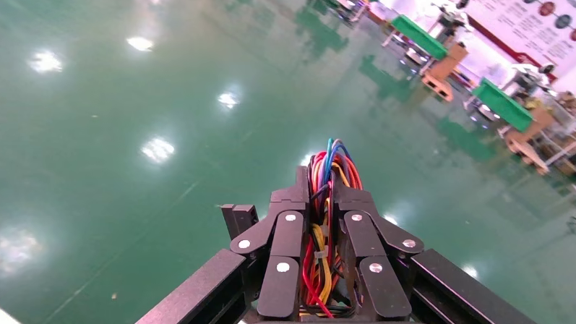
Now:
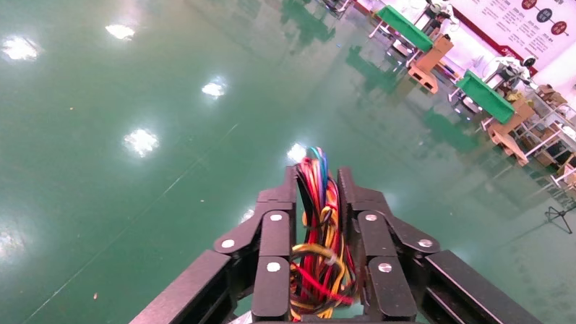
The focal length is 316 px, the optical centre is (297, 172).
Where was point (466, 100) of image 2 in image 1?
[482, 108]
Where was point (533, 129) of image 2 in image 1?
[553, 137]
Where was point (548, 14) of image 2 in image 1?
[567, 21]
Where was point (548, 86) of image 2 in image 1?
[569, 93]
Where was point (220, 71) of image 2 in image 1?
[235, 81]
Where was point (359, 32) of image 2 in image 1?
[373, 41]
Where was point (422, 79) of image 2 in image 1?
[436, 87]
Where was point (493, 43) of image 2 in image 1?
[509, 50]
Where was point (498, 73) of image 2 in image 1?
[515, 80]
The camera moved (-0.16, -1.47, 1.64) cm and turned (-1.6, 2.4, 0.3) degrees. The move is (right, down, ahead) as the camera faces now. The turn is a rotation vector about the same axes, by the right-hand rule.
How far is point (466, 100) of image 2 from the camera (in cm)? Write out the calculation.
In image 1: (482, 108)
Lens distortion: small
Without the rotation = (482, 108) rotated by (1.6, -2.4, -0.3) degrees = (465, 99)
Shift in x = 465 - 466 = -1 px, too small to triangulate
Depth by eye ≈ 578.1 cm
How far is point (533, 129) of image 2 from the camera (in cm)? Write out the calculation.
In image 1: (553, 137)
Lens distortion: small
Without the rotation = (553, 137) rotated by (1.6, -2.4, -0.3) degrees = (532, 128)
Shift in x = 532 - 533 = -1 px, too small to triangulate
Depth by eye ≈ 616.2 cm
